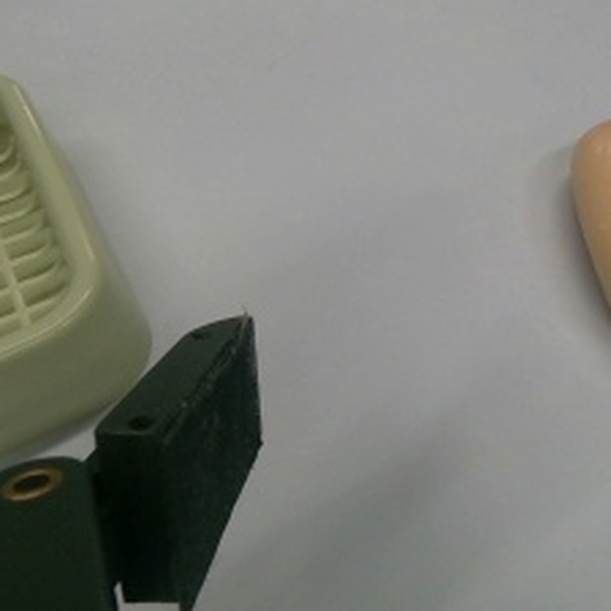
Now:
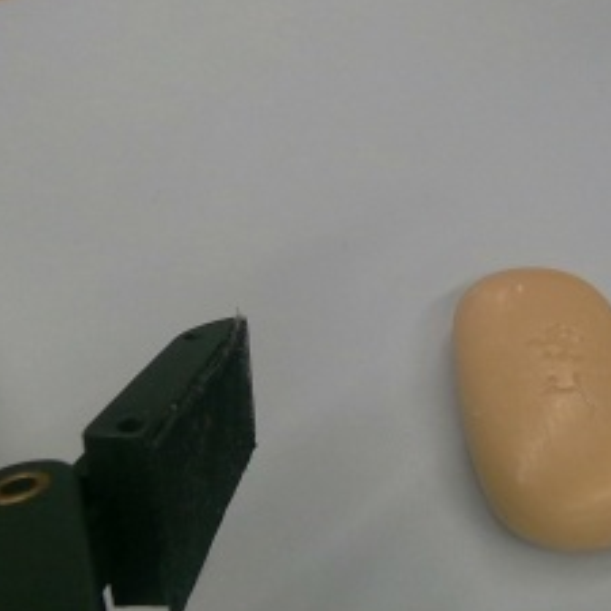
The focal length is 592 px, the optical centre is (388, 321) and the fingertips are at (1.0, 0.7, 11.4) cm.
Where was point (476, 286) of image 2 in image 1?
[593, 130]
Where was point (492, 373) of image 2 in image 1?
out of view
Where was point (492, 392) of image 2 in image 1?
out of view
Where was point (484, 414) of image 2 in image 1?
out of view
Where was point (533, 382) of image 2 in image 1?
out of view
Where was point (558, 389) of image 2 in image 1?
out of view
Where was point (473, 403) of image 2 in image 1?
[599, 218]
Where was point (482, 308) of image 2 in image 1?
[603, 142]
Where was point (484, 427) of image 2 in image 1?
out of view
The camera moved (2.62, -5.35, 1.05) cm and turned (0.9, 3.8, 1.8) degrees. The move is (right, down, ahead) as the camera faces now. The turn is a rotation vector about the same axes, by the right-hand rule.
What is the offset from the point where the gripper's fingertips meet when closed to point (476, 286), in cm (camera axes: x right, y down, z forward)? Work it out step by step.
Match in image 1: (593, 130)
Lens distortion: small
With the camera's turn undone = (593, 130) rotated by (-0.9, -3.8, -1.8) degrees = (543, 138)
Disparity in y = 138 - 286 = -148 px
Pixels from centre = 138 - 321 = -183 px
Depth = (focal length * move down - pixels from centre * move ahead) / disparity = (592 * (-5.35) - (-183) * 1.05) / (-148) = (-3167.2 - (-192.15)) / (-148) = -2975.05 / (-148) = 20.1 cm
Right of the camera = (x - centre x) * depth / focal length = (476 - 388) * 20.1 / 592 = 3.0 cm
Down from the camera = (y - centre y) * depth / focal length = (286 - 321) * 20.1 / 592 = -1.2 cm
From the fingertips = (right, down, depth) - fingertips = (3.0, -1.2, 20.1) - (1.0, 0.7, 11.4) = (2.0, -1.9, 8.7) cm
Would closing now pinch that exact spot? no
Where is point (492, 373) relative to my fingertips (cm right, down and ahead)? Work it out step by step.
Match in image 1: out of view, so can't triangulate
Estimated depth ~ 17.3 cm
Right of the camera = (x - centre x) * depth / focal length = (492 - 388) * 17.3 / 592 = 3.0 cm
Down from the camera = (y - centre y) * depth / focal length = (373 - 321) * 17.3 / 592 = 1.5 cm
From the fingertips = (right, down, depth) - fingertips = (3.0, 1.5, 17.3) - (1.0, 0.7, 11.4) = (2.0, 0.8, 5.9) cm
Would closing now pinch that exact spot? no
